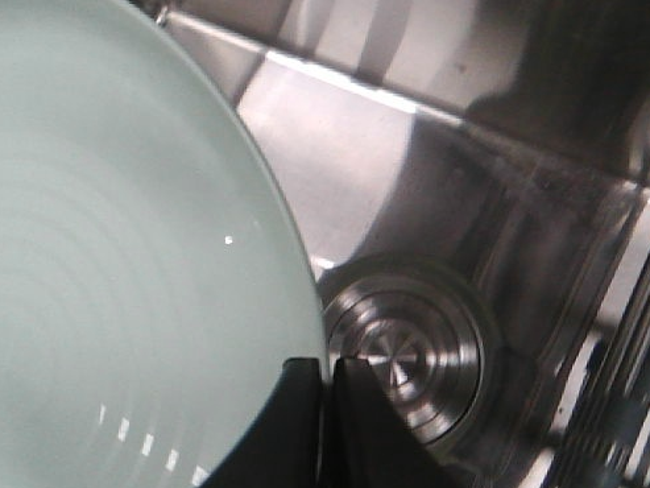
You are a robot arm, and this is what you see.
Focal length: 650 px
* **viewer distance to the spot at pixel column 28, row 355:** 6.3 in
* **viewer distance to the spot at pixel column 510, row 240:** 15.9 in
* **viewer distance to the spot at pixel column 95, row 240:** 6.1 in
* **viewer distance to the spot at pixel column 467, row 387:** 15.2 in
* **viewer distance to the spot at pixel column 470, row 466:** 14.6 in
